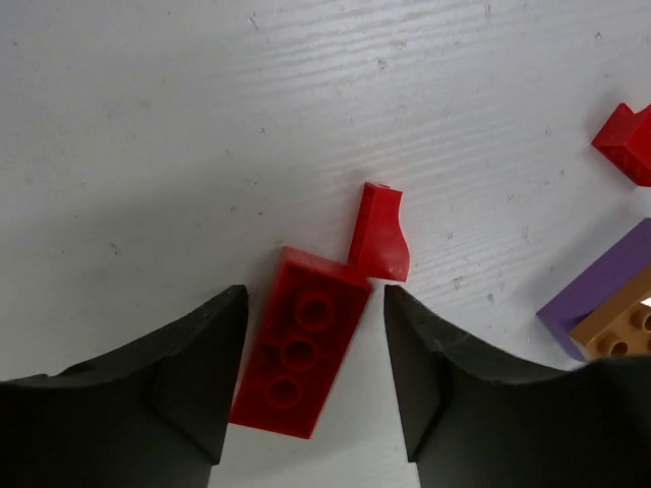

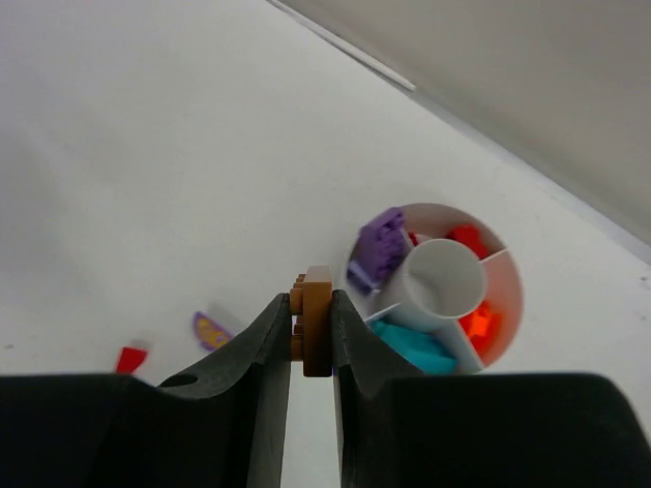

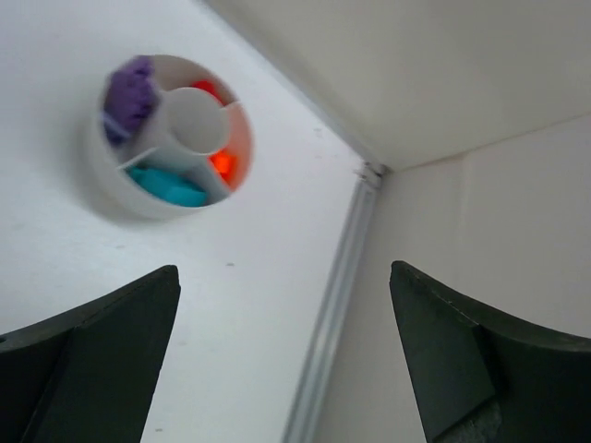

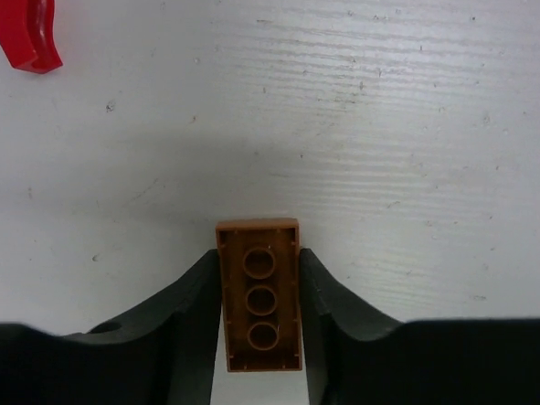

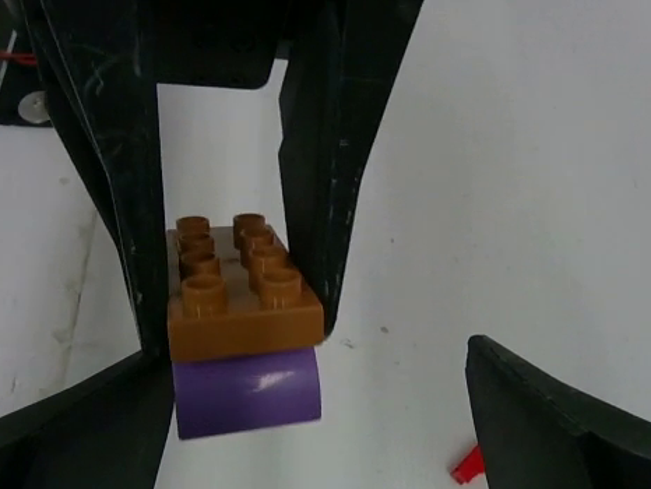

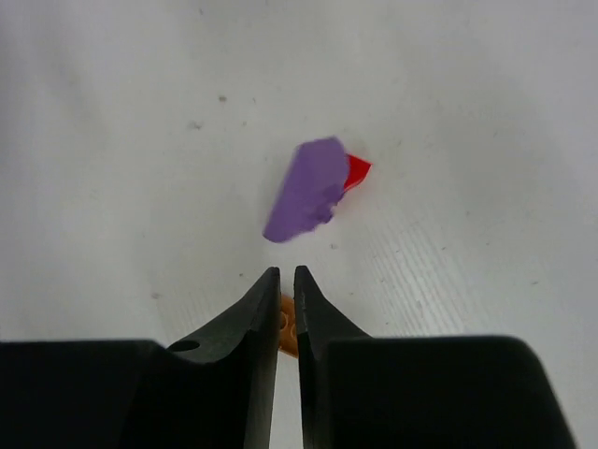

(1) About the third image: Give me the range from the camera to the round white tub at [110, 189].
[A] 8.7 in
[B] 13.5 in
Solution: B
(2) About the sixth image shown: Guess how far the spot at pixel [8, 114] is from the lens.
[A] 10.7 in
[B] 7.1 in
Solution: A
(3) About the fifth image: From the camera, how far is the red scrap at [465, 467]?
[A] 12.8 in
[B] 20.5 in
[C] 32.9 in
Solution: A
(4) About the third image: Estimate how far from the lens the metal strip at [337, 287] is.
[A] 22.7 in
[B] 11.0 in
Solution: A
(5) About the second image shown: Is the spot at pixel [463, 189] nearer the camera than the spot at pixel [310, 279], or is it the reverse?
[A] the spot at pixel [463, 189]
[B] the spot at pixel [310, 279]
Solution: B
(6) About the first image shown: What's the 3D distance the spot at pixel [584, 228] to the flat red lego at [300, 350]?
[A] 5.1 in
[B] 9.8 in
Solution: A
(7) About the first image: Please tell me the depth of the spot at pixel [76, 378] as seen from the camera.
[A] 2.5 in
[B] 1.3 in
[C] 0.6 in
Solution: A
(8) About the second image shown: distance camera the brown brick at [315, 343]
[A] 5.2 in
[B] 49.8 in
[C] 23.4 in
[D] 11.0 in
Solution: A
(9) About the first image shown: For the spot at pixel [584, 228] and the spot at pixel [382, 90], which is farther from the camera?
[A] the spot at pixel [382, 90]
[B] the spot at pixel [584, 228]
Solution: B
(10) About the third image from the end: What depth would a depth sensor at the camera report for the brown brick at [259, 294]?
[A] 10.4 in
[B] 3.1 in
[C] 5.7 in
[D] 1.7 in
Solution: C
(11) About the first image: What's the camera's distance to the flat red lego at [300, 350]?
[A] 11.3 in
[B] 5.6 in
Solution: B
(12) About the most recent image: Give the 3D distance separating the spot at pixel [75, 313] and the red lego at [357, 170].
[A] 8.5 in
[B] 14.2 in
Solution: A
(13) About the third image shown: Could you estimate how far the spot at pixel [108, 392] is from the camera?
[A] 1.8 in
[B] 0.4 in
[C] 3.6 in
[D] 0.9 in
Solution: C
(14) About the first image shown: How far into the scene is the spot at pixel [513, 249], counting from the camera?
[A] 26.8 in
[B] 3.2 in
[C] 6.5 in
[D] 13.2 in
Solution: C
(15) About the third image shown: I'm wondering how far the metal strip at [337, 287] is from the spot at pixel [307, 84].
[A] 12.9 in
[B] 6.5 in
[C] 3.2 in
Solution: A
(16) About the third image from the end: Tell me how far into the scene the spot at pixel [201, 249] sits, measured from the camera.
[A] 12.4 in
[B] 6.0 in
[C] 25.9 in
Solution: B
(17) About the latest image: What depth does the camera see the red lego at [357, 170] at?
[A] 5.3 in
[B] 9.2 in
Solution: B
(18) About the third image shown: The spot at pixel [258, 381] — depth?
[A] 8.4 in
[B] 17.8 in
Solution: B
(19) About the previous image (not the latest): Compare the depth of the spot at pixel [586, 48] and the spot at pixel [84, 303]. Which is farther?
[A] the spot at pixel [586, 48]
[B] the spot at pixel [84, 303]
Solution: A
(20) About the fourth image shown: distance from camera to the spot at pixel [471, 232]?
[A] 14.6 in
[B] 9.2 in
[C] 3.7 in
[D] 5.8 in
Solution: D
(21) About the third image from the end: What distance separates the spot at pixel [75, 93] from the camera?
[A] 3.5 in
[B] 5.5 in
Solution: B
